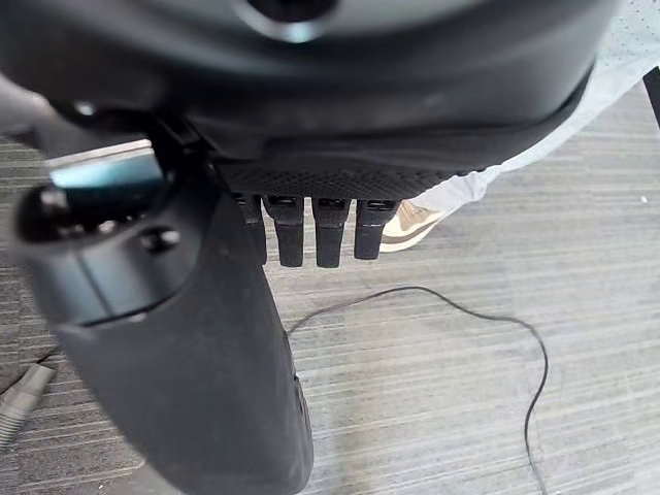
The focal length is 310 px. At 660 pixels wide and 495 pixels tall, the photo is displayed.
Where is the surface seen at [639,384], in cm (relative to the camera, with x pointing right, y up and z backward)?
(68.1, -27.5, -66.9)

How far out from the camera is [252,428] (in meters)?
0.067

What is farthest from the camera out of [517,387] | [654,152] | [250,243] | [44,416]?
[654,152]

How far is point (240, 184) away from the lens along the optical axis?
0.079 m

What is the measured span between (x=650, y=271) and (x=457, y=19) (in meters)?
1.007

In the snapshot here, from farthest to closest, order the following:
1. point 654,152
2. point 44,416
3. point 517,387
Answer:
point 654,152 > point 517,387 > point 44,416

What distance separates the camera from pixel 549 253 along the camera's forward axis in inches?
27.31

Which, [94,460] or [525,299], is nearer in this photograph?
[94,460]

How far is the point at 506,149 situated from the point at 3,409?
0.765m

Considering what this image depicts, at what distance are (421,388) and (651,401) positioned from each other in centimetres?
53.4

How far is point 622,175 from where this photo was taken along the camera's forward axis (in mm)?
762

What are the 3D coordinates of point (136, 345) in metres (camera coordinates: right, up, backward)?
(-0.029, -0.013, -0.047)

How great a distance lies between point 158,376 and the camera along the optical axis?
5.1cm

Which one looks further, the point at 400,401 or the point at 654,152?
the point at 654,152

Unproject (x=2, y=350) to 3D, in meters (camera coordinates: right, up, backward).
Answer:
(-0.561, -0.158, -0.525)

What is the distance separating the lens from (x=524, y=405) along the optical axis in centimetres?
62.8

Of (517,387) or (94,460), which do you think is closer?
(94,460)

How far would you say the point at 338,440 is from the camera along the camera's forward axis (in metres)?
0.570

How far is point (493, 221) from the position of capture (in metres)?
0.689

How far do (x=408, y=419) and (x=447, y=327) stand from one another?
192 millimetres

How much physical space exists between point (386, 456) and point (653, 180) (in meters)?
0.931

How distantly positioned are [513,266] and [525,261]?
3.3 cm

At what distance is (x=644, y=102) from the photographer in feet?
2.692
